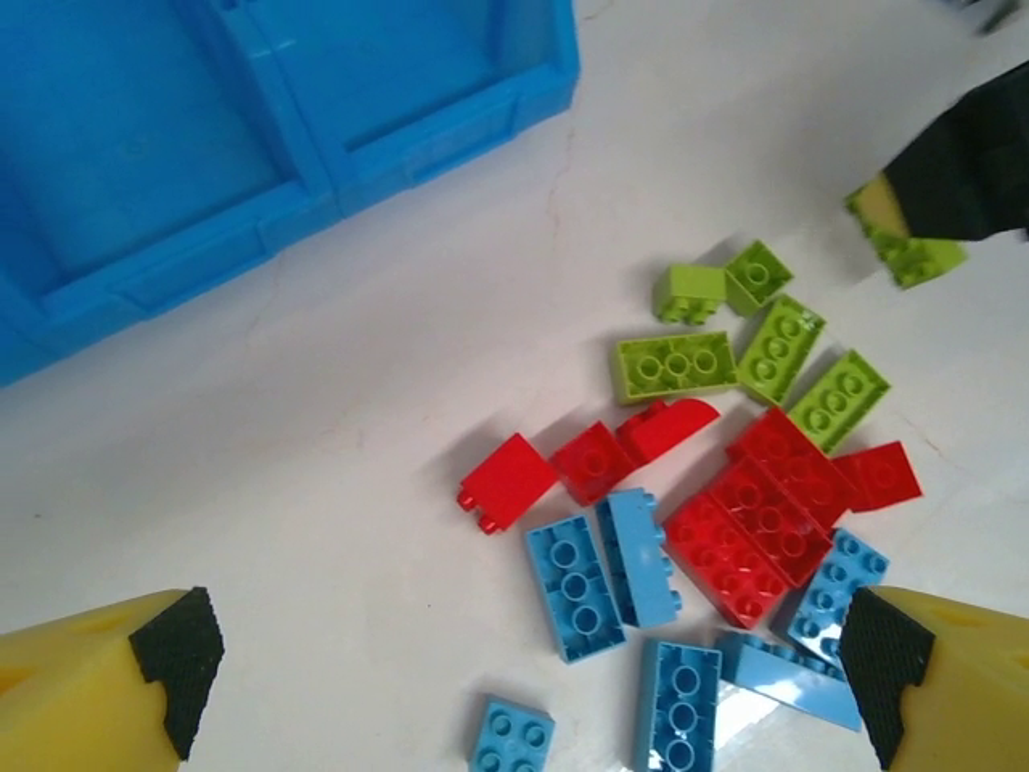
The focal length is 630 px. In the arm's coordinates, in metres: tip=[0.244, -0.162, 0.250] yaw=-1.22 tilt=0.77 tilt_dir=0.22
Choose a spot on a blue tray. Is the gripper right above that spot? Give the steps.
Blue tray: at (184, 137)
Going straight down, the gripper lands at: (467, 602)
Error right in the picture ≈ -0.169 m
Error up in the picture ≈ 0.257 m
Picture right, in the arm's axes = (cos(yaw), sin(yaw)) = (cos(-1.22), sin(-1.22)) = (0.344, -0.939)
Picture up, in the arm's axes = (-sin(yaw), cos(yaw)) = (0.939, 0.344)
Move = error right * picture right + error up * picture up = -0.169 * (0.344, -0.939) + 0.257 * (0.939, 0.344) = (0.183, 0.247) m
Goal = tip + move = (0.244, -0.162) + (0.183, 0.247) = (0.427, 0.085) m
Distance to move = sqrt(0.183^2 + 0.247^2) = 0.307 m
Lined up (within 0.02 m)? 0.307 >= 0.02, so no
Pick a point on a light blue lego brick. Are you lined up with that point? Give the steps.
Light blue lego brick: at (587, 628)
Going straight down, the gripper lands at: (467, 602)
Error right in the picture ≈ 0.056 m
Error up in the picture ≈ -0.012 m
Picture right, in the arm's axes = (cos(yaw), sin(yaw)) = (cos(-1.22), sin(-1.22)) = (0.344, -0.939)
Picture up, in the arm's axes = (-sin(yaw), cos(yaw)) = (0.939, 0.344)
Move = error right * picture right + error up * picture up = 0.056 * (0.344, -0.939) + (-0.012) * (0.939, 0.344) = (0.008, -0.057) m
Goal = tip + move = (0.244, -0.162) + (0.008, -0.057) = (0.252, -0.219) m
Distance to move = sqrt(0.008^2 + (-0.057)^2) = 0.058 m
Lined up (within 0.02 m)? 0.058 >= 0.02, so no
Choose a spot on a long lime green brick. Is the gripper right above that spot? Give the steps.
Long lime green brick: at (827, 414)
Going straight down, the gripper lands at: (467, 602)
Error right in the picture ≈ 0.200 m
Error up in the picture ≈ 0.097 m
Picture right, in the arm's axes = (cos(yaw), sin(yaw)) = (cos(-1.22), sin(-1.22)) = (0.344, -0.939)
Picture up, in the arm's axes = (-sin(yaw), cos(yaw)) = (0.939, 0.344)
Move = error right * picture right + error up * picture up = 0.200 * (0.344, -0.939) + 0.097 * (0.939, 0.344) = (0.160, -0.154) m
Goal = tip + move = (0.244, -0.162) + (0.160, -0.154) = (0.404, -0.316) m
Distance to move = sqrt(0.160^2 + (-0.154)^2) = 0.222 m
Lined up (within 0.02 m)? 0.222 >= 0.02, so no
